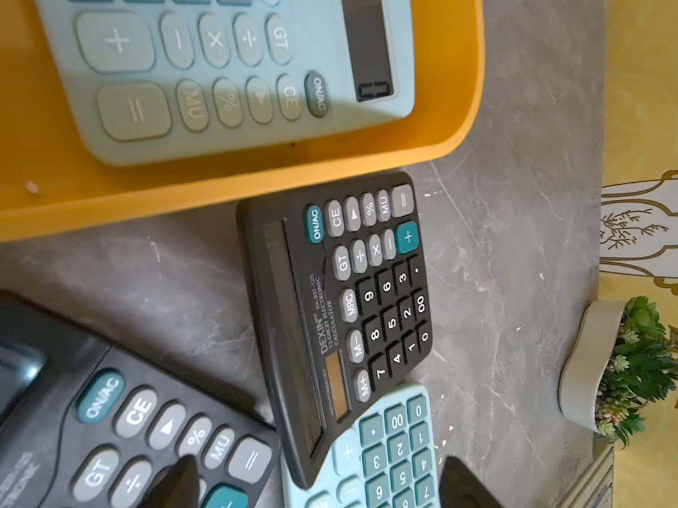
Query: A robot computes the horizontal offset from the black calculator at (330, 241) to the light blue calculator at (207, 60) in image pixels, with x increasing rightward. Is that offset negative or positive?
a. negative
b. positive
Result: a
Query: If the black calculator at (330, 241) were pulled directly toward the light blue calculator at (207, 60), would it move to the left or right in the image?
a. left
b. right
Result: a
